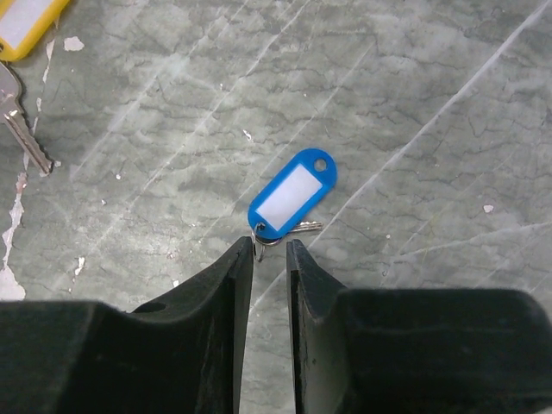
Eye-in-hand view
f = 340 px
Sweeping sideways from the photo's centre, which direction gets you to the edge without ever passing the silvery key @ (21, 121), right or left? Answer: Right
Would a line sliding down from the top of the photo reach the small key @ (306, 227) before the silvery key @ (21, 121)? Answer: No
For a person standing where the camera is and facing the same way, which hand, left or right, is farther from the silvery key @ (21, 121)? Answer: Right
